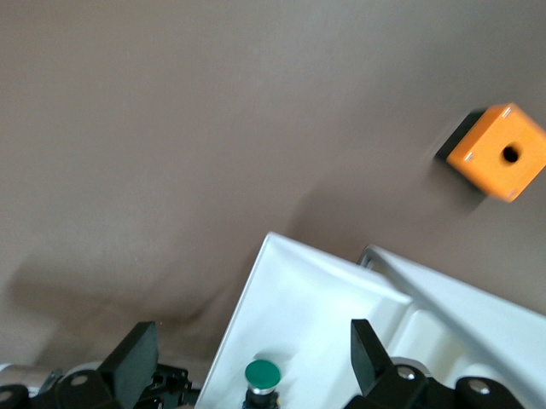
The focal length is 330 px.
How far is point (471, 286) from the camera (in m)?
0.444
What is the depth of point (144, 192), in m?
0.410
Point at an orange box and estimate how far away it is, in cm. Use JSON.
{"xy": [496, 148], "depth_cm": 34.7}
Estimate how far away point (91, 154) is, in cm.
39.9
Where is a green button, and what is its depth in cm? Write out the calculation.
Pixel: (262, 374)
Edges: (245, 374), (280, 374)
Size in the image = 280 - 245 = 35 px
True size ≈ 3.7 cm
Depth = focal length * true size / size in the image = 330 * 3.7 / 35 = 34.9 cm
